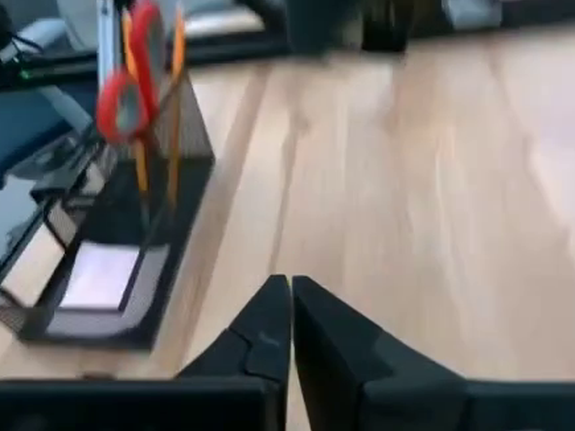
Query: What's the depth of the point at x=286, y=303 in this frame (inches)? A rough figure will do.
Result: 3in
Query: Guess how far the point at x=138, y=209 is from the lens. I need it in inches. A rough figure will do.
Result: 13in
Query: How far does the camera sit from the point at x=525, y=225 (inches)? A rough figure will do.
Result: 12in
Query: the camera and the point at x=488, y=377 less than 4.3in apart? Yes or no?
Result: no
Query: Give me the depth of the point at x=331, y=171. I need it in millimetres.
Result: 373mm
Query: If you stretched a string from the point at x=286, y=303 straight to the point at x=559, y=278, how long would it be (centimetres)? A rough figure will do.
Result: 24cm
